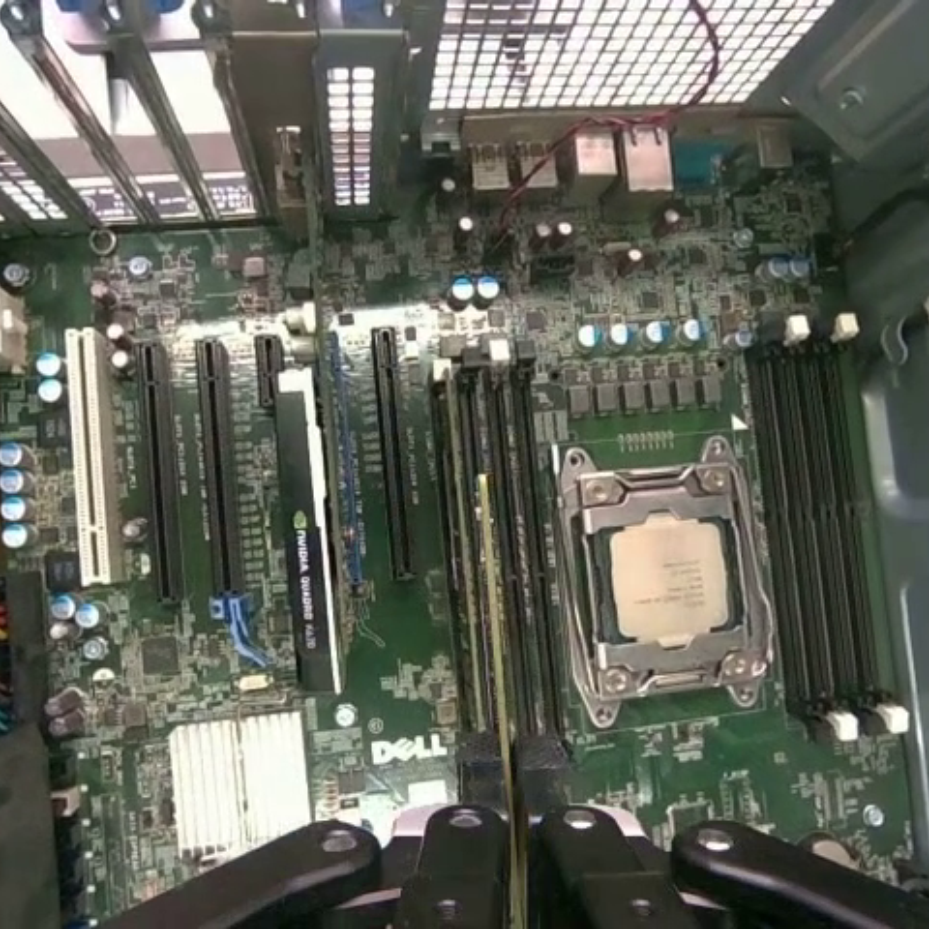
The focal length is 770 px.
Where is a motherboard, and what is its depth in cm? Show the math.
Location: (370, 494)
Opposite edges: (46, 587), (865, 512)
Apparent size = sqrt((865 - 46)**2 + (587 - 512)**2) = 822 px
Real size ~ 30.1 cm
Distance = focal length * real size / apparent size = 770 * 30.1 / 822 = 28.2 cm
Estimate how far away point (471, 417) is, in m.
0.281
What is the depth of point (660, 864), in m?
0.107
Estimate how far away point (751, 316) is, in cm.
30.1
